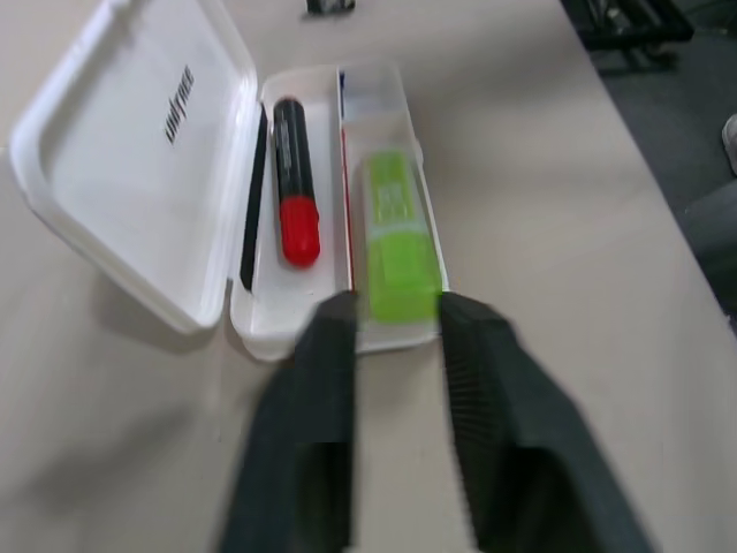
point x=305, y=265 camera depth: 0.200 m.
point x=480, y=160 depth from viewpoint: 0.236 m.
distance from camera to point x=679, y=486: 0.138 m.
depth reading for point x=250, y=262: 0.203 m.
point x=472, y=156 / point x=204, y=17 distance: 0.158 m.
